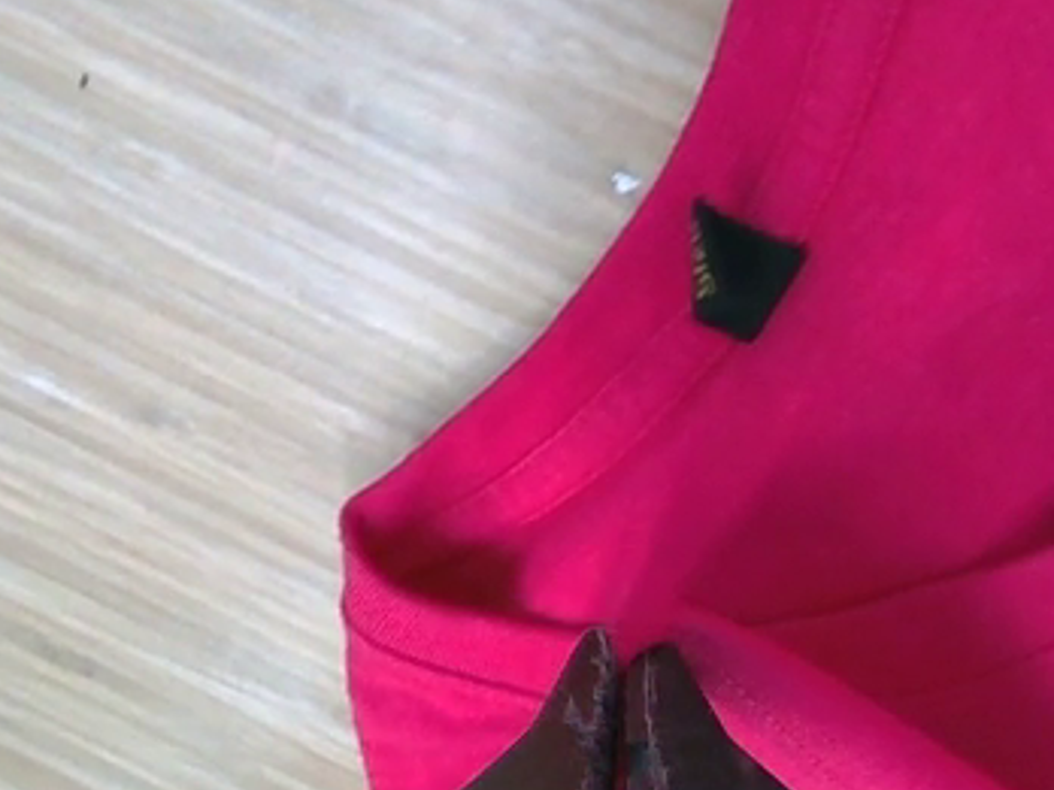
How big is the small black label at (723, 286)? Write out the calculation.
True size ≈ 1.5 cm
Opposite edges: (706, 324), (750, 228)
Apparent size = √((750 − 706)² + (324 − 228)²) = 106 px
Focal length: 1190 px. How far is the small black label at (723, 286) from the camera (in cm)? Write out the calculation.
Depth = focal length × true size / apparent size = 1190 × 1.5 / 106 = 16.8 cm
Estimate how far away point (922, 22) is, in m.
0.151
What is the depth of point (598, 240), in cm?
17.9
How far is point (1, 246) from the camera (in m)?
0.204
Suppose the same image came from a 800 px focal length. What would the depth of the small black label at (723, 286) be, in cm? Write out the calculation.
Depth = focal length × true size / apparent size = 800 × 1.5 / 106 = 11.3 cm
